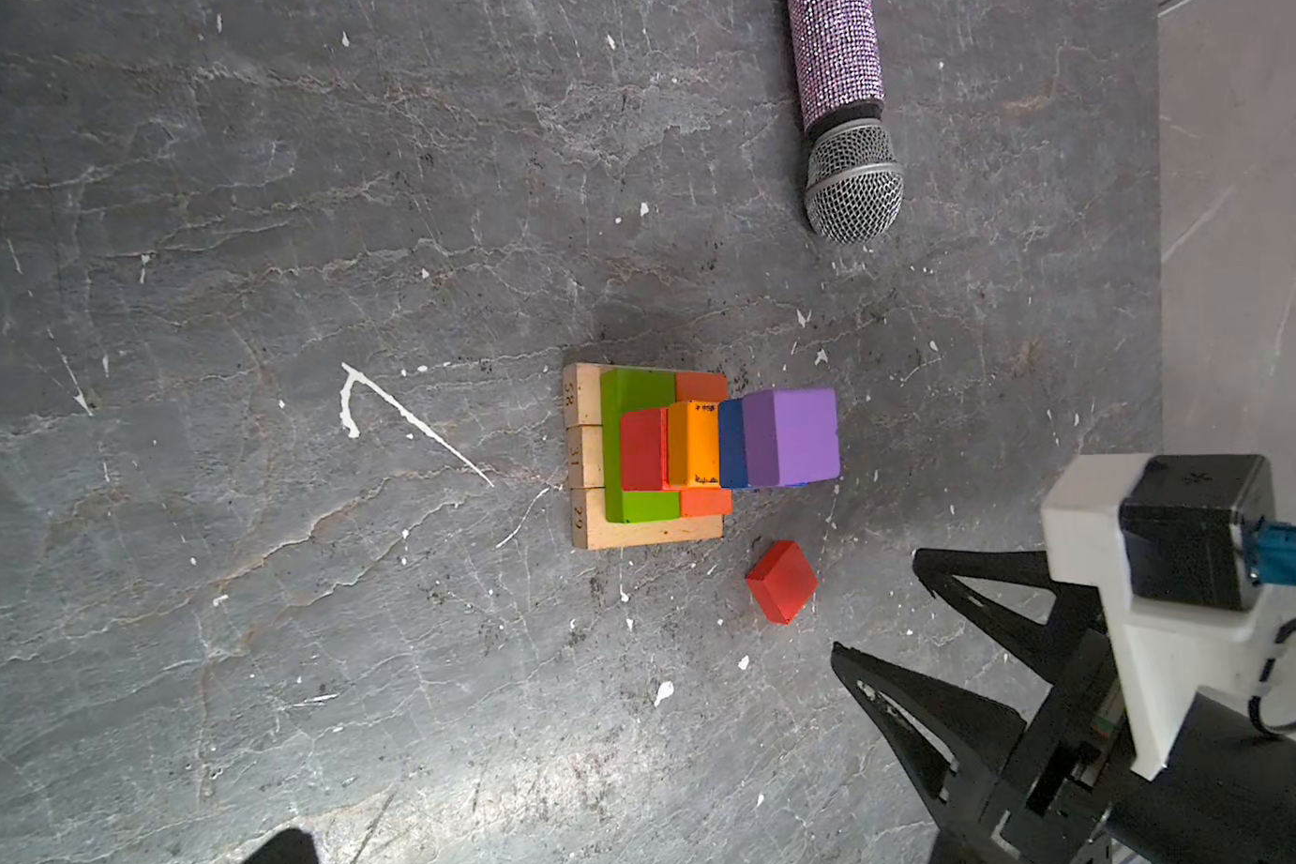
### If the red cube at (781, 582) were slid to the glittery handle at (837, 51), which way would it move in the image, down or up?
Up.

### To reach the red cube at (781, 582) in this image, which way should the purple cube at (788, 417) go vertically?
Down.

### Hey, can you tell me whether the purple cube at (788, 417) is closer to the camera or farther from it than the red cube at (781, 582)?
Closer.

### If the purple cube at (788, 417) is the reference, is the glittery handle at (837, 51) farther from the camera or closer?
Farther.

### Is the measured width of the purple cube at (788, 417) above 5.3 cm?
No.

